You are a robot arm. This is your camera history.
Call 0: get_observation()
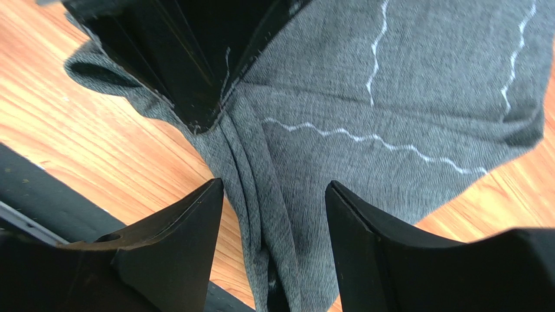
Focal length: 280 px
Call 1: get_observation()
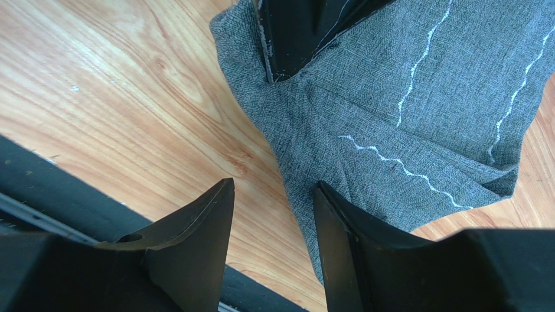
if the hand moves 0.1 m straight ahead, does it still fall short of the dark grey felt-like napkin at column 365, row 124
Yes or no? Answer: No
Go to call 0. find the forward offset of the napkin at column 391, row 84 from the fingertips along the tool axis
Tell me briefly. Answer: 0.068 m.
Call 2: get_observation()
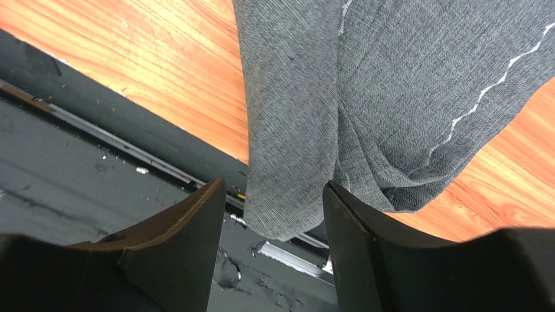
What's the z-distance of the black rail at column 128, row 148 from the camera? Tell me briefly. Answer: 0.197 m from the camera.
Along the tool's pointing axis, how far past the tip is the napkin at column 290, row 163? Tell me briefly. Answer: 0.011 m along the approach axis.
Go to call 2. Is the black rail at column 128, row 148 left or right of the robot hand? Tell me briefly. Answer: The black rail at column 128, row 148? left.
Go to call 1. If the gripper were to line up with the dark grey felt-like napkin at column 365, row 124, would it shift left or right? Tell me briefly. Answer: Right, I think.
